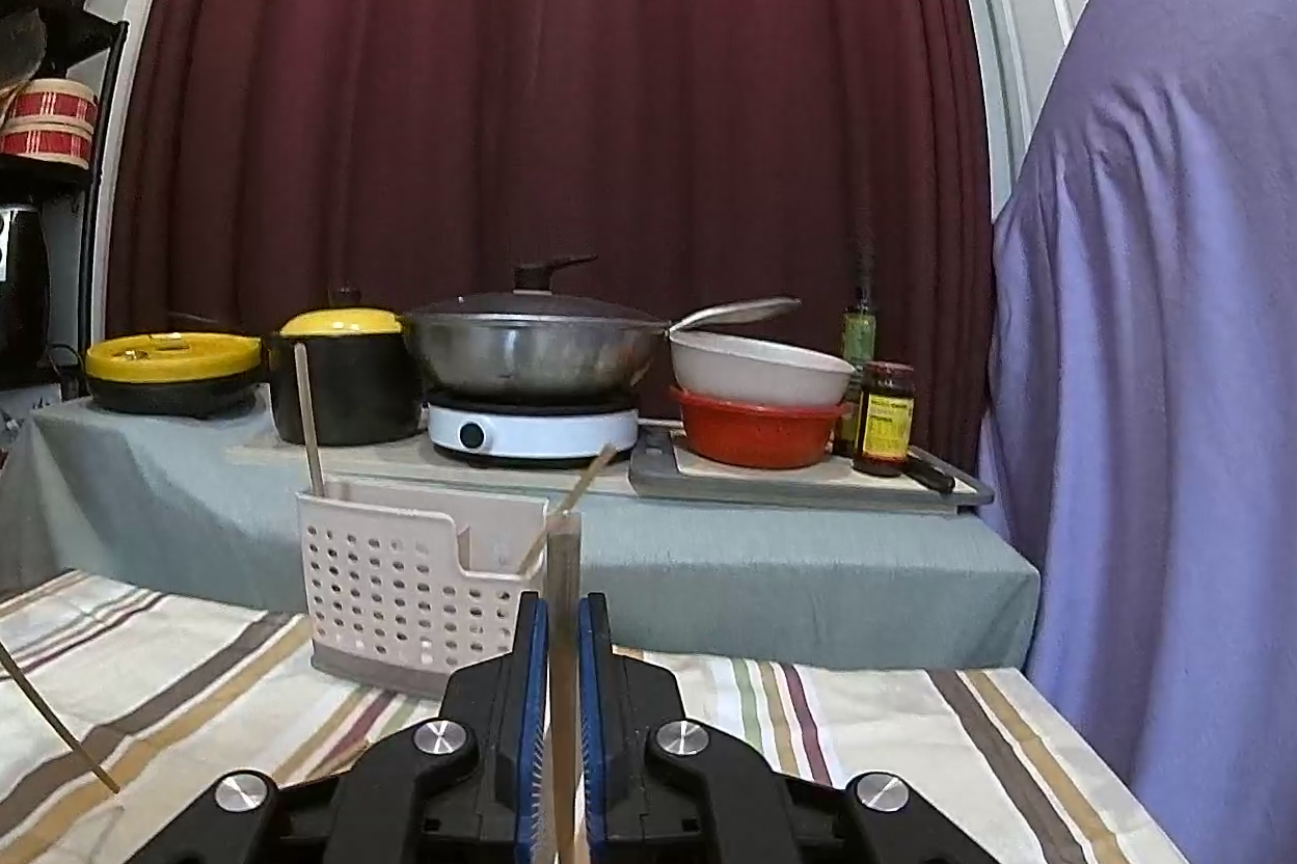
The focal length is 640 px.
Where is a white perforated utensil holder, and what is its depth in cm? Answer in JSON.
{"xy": [415, 584], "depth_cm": 43.5}
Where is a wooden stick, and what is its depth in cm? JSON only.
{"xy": [317, 485], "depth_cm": 46.2}
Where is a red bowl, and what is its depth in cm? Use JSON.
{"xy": [732, 434], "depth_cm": 67.9}
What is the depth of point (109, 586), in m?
0.565
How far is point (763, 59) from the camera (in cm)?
92.4
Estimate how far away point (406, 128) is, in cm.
106.3
